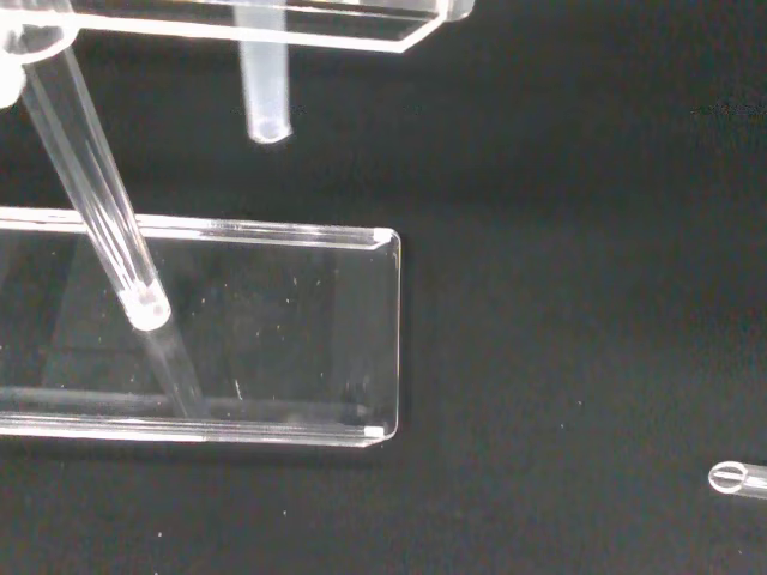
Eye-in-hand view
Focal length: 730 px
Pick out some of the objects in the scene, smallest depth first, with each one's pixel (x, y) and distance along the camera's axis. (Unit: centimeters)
- translucent plastic tube: [55, 96]; 18.4 cm
- translucent plastic tube: [726, 477]; 27.5 cm
- clear acrylic rack: [116, 322]; 28.9 cm

